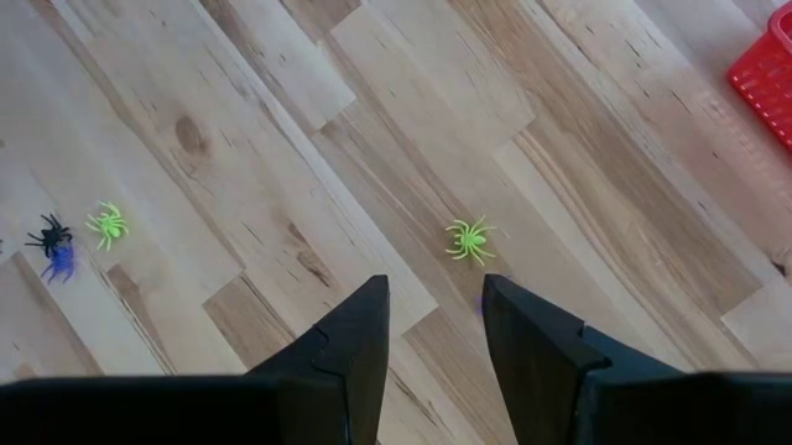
Coming at the green spider seen at 468,235 from the same side as the small black spider seen at 56,234: is that the right or left in the camera image?
[A] left
[B] right
Answer: A
If this shot were displayed unmirrored, unlike a selfie preview, is the small black spider seen at 56,234 on the left or right of the green spider seen at 468,235?
[A] left
[B] right
Answer: A
Would a gripper entering from the left border of the photo reach the red basket seen at 760,73 sooner than one entering from the right border?
[A] no
[B] yes
Answer: A
